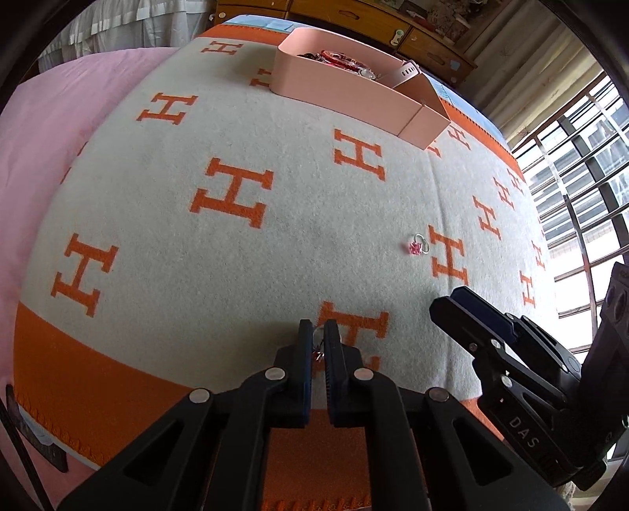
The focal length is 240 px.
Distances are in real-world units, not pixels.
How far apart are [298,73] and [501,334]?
255mm

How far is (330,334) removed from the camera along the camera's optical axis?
0.341 ft

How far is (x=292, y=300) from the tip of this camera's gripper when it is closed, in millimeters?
20

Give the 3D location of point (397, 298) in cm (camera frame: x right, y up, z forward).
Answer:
(5.5, -2.1, 15.2)

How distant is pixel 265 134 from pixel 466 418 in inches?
7.89

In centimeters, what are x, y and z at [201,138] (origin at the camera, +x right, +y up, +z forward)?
(-8.1, 9.4, 14.5)

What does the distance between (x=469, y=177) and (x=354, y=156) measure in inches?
6.72

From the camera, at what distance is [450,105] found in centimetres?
31.2

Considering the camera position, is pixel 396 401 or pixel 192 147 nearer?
pixel 396 401

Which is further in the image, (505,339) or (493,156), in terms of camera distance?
(493,156)

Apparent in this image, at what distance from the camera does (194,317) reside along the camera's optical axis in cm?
11.3

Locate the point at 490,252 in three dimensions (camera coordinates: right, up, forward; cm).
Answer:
(18.7, 1.4, 20.4)

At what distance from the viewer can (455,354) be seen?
15.3 cm

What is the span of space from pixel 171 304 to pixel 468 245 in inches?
9.39

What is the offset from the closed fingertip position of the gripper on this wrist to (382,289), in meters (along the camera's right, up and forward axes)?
(0.045, 0.020, 0.020)

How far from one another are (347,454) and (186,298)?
12.9 cm

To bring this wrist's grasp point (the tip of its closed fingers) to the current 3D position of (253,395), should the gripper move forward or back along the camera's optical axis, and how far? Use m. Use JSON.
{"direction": "back", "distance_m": 0.063}

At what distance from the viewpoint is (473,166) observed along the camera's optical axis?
0.253 meters

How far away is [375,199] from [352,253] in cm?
5.2

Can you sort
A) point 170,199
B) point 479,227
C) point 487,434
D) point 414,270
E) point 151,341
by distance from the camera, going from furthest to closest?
point 479,227, point 414,270, point 170,199, point 151,341, point 487,434

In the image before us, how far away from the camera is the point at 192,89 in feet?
0.517

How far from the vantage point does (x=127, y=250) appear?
0.361ft

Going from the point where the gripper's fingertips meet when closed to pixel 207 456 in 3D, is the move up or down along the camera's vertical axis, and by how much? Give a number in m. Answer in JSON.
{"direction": "down", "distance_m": 0.022}

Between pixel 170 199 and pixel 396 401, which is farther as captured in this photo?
pixel 170 199

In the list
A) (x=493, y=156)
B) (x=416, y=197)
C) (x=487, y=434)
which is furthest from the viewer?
(x=493, y=156)

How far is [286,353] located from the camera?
0.094 m

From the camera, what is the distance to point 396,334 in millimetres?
144
